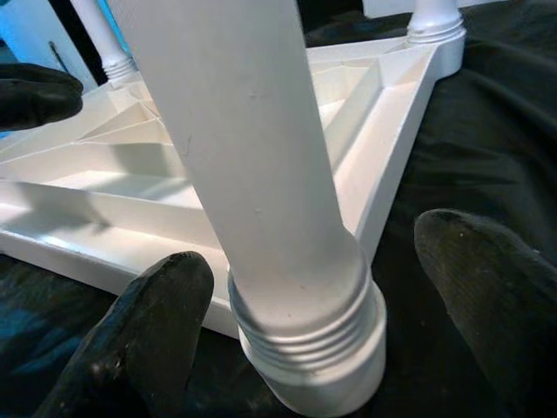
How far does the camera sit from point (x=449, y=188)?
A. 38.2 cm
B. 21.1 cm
B. 21.1 cm
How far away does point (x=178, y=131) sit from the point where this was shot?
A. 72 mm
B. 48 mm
A. 72 mm
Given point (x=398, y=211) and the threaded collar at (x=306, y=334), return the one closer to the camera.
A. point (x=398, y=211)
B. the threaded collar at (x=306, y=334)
B. the threaded collar at (x=306, y=334)
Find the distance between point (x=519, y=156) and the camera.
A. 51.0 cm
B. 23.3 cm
B. 23.3 cm
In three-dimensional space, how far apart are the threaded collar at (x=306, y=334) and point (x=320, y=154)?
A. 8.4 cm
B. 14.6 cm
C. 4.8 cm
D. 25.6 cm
C. 4.8 cm
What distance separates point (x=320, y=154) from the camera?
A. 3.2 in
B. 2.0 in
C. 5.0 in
A. 3.2 in
